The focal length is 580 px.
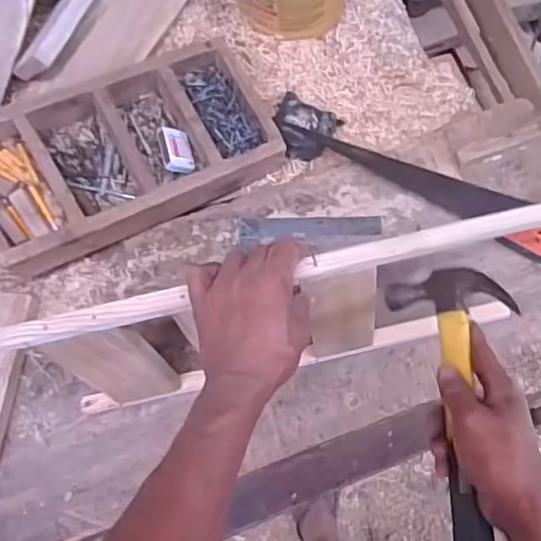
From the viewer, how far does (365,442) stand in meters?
1.043

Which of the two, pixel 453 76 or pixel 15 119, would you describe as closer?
pixel 15 119

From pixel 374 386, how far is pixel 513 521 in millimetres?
331

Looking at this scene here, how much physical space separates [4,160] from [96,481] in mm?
404

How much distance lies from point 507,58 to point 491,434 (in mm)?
744

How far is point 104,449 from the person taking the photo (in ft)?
2.383

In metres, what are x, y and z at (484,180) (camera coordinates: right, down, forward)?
(0.308, -0.126, 0.791)

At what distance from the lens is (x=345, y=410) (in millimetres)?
708

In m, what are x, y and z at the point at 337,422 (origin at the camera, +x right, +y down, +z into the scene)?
(0.089, 0.191, 0.703)

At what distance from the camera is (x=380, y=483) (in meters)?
1.358

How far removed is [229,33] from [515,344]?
617 mm

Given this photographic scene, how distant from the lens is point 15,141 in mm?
785

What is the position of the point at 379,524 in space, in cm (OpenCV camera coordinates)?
(26.8, 61.2, 132.4)

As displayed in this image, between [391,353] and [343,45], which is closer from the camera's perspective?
[391,353]

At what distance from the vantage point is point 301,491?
1.032 m

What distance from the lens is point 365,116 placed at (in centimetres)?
87.9

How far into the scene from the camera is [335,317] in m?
0.598

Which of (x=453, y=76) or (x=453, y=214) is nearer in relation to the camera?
(x=453, y=214)

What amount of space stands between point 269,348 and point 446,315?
0.594 feet

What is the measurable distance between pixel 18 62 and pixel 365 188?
19.58 inches

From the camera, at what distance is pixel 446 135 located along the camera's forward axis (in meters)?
0.845
